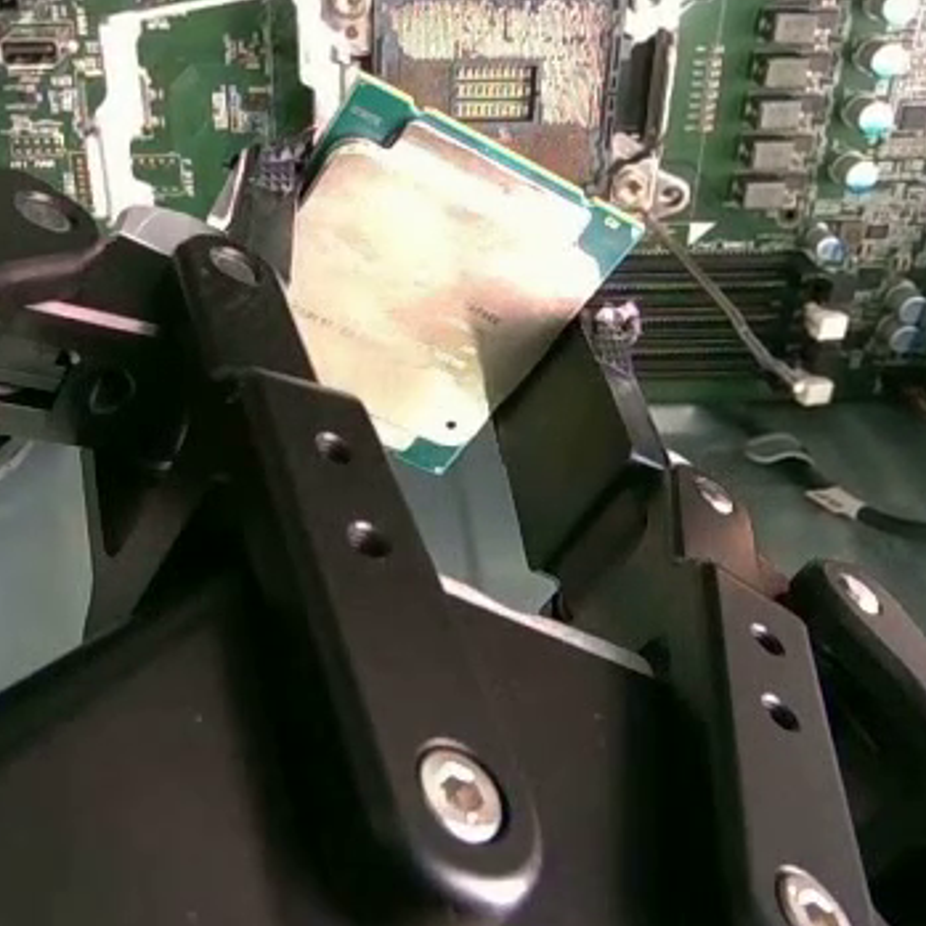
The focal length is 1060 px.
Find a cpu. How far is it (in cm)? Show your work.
Location: (441, 274)
Edges: (294, 217), (544, 352)
Size in pixels = √((544 - 294)² + (352 - 217)²) = 284 px
Real size ≈ 4.1 cm
Distance = focal length × real size / size in pixels = 1060 × 4.1 / 284 = 15.3 cm
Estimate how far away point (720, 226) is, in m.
0.273
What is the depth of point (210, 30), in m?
0.249
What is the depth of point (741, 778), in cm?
7.8
